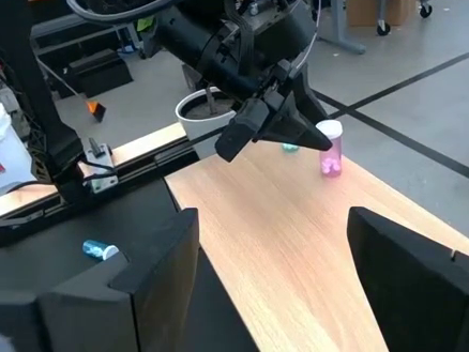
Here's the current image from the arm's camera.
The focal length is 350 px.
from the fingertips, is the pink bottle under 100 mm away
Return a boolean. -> false
